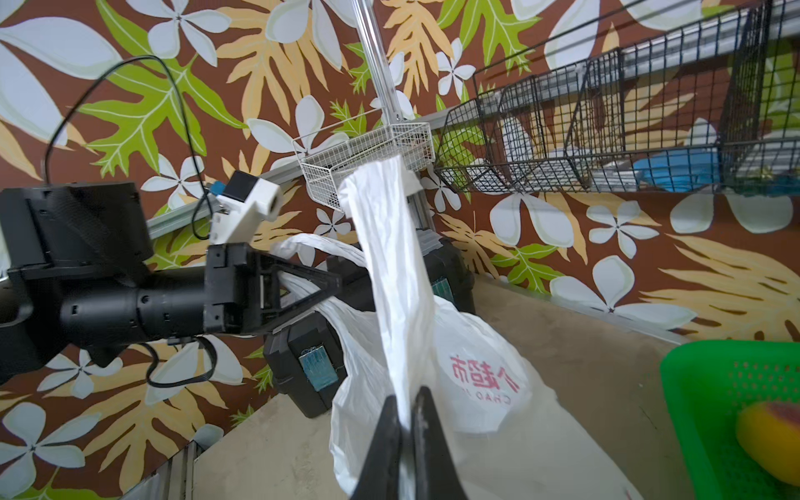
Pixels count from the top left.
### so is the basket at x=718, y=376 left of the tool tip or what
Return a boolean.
false

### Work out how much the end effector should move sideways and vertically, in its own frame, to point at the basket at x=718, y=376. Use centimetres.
35.6 cm to the right and 17.0 cm down

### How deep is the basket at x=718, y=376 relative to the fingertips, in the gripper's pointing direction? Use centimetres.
16.1 cm

